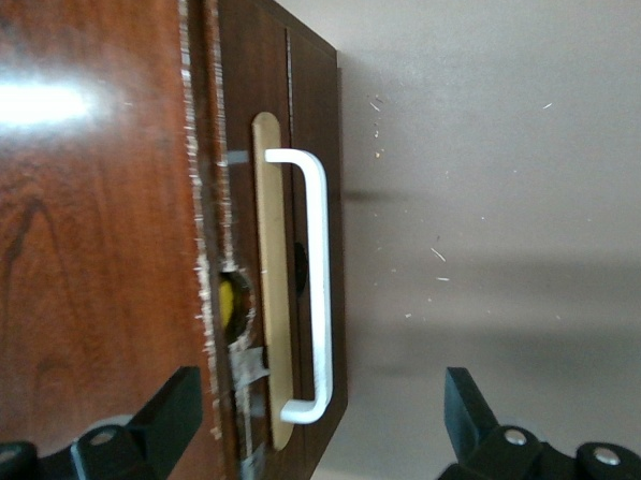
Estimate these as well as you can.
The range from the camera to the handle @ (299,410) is twenty-five centimetres.
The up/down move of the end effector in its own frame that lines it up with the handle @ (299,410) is five centimetres down.
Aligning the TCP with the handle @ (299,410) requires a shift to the left.
